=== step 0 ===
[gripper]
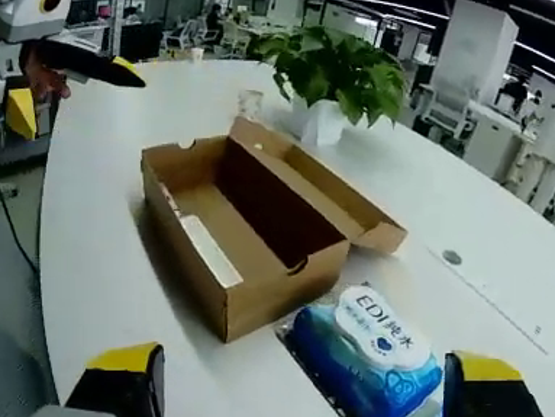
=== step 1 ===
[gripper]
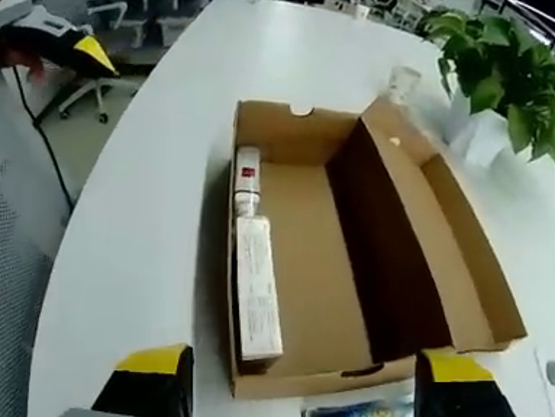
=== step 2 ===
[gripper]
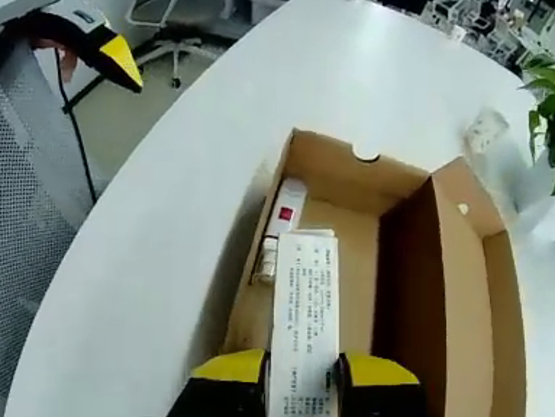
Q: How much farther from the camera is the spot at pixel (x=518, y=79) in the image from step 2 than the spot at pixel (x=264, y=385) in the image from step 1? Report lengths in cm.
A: 95.7 cm
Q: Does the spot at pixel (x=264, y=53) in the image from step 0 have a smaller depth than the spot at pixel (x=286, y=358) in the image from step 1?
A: no
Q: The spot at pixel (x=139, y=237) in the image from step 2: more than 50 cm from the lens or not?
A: no
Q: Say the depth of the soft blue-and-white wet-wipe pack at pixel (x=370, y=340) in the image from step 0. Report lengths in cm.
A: 24.6 cm
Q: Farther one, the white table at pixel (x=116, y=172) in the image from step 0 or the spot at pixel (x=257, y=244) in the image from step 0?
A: the white table at pixel (x=116, y=172) in the image from step 0
